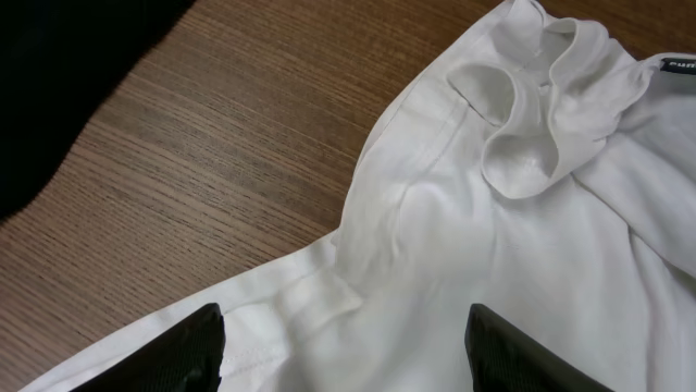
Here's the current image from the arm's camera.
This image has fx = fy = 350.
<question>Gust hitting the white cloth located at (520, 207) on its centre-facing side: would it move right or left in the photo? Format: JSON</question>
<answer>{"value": "right"}</answer>
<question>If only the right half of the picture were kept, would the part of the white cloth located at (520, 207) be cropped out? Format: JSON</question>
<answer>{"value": "no"}</answer>
